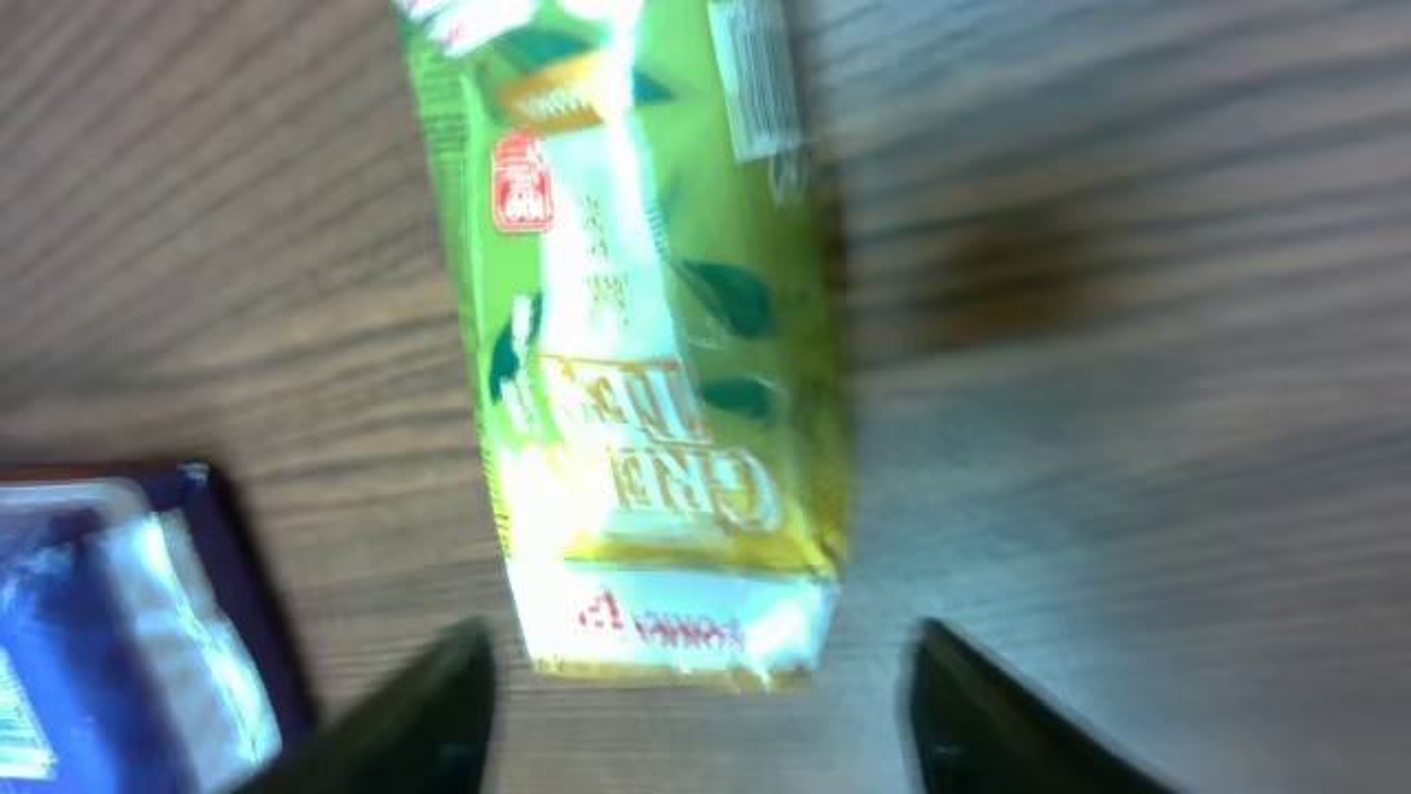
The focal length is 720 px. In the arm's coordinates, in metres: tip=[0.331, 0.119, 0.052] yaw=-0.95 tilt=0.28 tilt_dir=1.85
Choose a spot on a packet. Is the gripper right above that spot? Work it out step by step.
Packet: at (640, 331)
Going straight down, the gripper lands at: (732, 574)
Offset right in the picture ≈ -0.014 m
Offset up in the picture ≈ 0.038 m
Picture right, in the arm's axes = (cos(yaw), sin(yaw)) = (cos(-0.95), sin(-0.95)) = (0.582, -0.813)
Picture up, in the arm's axes = (-sin(yaw), cos(yaw)) = (0.813, 0.582)
Move = offset right × picture right + offset up × picture up = -0.014 × (0.582, -0.813) + 0.038 × (0.813, 0.582) = (0.023, 0.033) m
Goal = tip + move = (0.331, 0.119) + (0.023, 0.033) = (0.354, 0.152) m
Distance to move = √(0.023² + 0.033²) = 0.040 m
Lined up (within 0.02 m)? 0.040 ≥ 0.02, so no
